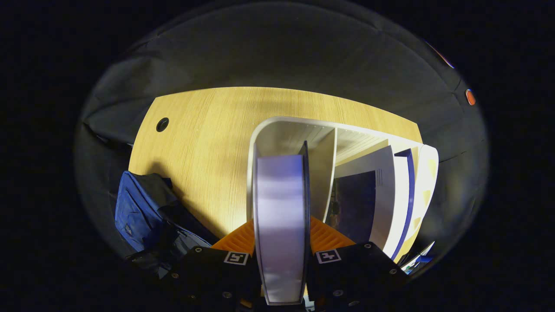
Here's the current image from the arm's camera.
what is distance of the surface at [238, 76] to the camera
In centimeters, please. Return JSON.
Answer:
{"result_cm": 27.8}
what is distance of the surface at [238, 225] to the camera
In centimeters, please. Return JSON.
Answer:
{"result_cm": 27.0}
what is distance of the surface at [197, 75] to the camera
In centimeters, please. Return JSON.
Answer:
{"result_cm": 25.7}
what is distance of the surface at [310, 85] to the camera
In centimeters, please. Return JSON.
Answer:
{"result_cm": 30.0}
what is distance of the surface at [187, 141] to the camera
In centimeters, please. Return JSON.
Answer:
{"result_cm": 29.5}
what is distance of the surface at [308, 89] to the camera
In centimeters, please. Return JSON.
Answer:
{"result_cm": 31.9}
